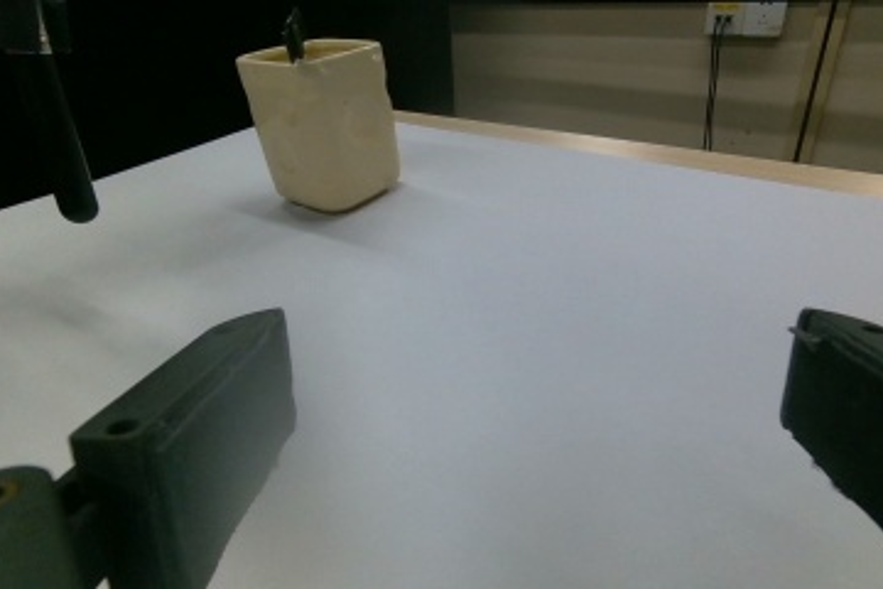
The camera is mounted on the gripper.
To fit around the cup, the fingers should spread 9 cm.
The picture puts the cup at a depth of 35 cm.
